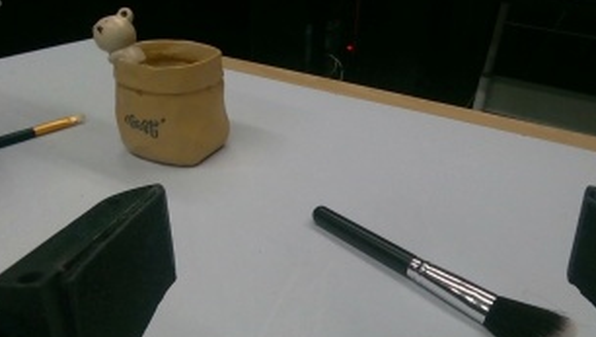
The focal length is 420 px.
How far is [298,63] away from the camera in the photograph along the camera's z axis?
169.5 centimetres

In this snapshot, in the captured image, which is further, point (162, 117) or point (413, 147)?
point (413, 147)

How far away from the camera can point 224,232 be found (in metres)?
0.263

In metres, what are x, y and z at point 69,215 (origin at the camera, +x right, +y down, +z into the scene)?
(-0.144, 0.030, 0.279)

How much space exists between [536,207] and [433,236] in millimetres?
89

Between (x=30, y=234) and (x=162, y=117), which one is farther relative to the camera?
(x=162, y=117)

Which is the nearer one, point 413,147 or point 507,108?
point 413,147

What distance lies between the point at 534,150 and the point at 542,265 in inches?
6.39

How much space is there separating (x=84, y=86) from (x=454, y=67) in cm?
141.9

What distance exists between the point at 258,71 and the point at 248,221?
0.368 metres

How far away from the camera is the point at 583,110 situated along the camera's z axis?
141.7cm

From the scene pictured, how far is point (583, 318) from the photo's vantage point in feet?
0.650

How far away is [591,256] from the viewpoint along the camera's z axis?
7.7 cm

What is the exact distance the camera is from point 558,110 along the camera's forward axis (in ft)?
4.797

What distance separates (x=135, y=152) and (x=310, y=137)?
14.3 centimetres

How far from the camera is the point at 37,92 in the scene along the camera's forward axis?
0.464m

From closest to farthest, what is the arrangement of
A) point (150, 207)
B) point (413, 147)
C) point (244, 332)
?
point (150, 207) → point (244, 332) → point (413, 147)

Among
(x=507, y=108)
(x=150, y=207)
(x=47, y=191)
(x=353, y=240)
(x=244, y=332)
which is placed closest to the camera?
(x=150, y=207)

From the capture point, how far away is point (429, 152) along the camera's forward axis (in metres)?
0.357

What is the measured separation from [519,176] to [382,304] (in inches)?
7.27

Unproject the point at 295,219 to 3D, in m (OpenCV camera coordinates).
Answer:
(-0.001, 0.033, 0.274)

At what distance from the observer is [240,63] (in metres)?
0.639

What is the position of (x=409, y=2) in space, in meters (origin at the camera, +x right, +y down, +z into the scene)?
(0.426, -0.625, 1.600)
